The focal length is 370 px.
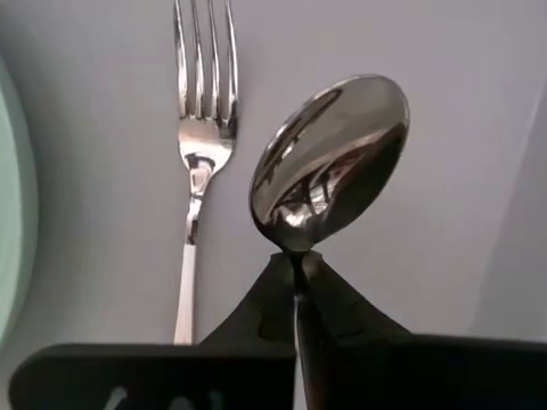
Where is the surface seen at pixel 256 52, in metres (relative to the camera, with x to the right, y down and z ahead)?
(-0.007, -0.062, 0.152)

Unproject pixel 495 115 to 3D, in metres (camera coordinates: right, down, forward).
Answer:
(0.083, -0.034, 0.144)

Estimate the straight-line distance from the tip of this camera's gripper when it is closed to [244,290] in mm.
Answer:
59

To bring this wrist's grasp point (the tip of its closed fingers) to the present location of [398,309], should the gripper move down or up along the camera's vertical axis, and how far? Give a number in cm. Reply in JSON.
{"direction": "down", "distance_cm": 2.3}

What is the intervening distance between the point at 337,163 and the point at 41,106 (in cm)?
14.5

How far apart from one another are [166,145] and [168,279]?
0.061m

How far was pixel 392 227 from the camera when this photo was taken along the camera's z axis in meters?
0.153

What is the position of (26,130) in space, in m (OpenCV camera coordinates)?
(-0.100, -0.030, 0.144)

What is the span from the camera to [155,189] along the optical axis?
16.3 centimetres

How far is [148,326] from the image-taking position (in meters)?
0.170

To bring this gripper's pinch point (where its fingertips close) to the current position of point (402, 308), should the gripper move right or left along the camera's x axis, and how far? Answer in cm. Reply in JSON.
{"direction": "right", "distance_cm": 4.9}

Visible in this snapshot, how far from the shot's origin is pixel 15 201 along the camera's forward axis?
131 millimetres

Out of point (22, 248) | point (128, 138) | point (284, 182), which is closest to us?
point (284, 182)

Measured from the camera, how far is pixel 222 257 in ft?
0.533

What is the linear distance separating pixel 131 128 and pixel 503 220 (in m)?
0.156

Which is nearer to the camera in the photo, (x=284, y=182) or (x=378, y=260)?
(x=284, y=182)

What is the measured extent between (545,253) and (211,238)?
0.413 ft

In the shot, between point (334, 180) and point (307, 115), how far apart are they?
18 mm

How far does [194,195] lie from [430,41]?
0.363 ft

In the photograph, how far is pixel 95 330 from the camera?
0.568 feet

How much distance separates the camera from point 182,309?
164mm

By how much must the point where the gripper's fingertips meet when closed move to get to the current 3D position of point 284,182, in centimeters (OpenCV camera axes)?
(-0.1, -2.6, -1.3)

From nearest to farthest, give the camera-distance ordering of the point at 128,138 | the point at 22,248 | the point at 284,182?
the point at 284,182
the point at 22,248
the point at 128,138

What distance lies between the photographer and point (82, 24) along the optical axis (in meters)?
0.158

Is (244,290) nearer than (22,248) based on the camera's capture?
No

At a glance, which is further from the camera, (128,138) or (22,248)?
(128,138)

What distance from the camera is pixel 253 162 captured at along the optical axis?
15.7 centimetres
